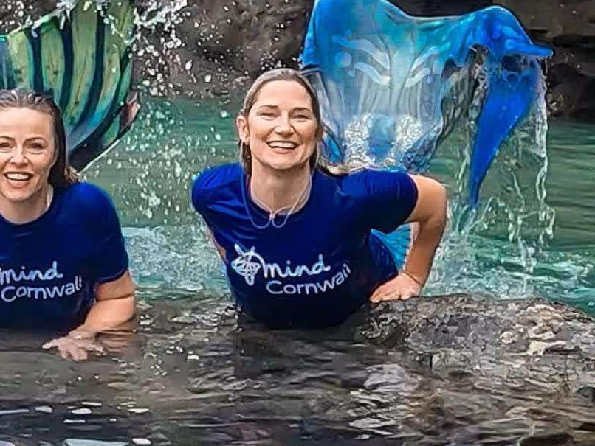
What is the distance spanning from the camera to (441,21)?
6158 millimetres

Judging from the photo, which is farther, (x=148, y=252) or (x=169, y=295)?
(x=148, y=252)

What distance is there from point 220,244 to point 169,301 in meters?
0.62

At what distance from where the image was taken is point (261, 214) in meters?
4.05

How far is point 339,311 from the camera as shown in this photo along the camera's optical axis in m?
4.23

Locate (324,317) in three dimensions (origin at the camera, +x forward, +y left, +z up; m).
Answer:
(4.22, -0.09, -0.30)

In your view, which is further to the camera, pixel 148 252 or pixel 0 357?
pixel 148 252

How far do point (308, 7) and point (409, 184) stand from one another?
354 inches

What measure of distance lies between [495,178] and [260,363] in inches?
181

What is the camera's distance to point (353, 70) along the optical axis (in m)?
6.02

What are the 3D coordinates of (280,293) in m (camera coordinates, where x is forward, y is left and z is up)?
(4.13, 0.05, -0.22)

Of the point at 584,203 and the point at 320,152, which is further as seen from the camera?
the point at 584,203

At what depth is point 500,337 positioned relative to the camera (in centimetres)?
394

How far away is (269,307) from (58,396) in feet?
2.64

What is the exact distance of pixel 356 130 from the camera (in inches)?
233

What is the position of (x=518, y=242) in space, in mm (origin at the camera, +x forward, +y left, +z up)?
(6591, -1096, -96)

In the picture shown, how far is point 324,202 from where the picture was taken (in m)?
4.04

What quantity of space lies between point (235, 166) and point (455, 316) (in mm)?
845

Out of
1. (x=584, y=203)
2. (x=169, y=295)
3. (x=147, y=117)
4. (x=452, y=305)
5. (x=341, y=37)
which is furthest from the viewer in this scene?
(x=147, y=117)

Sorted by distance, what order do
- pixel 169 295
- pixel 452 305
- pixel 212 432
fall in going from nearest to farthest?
pixel 212 432, pixel 452 305, pixel 169 295

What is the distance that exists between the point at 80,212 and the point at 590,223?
12.4ft

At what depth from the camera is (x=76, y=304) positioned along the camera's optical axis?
4.16 metres

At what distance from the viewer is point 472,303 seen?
417 cm
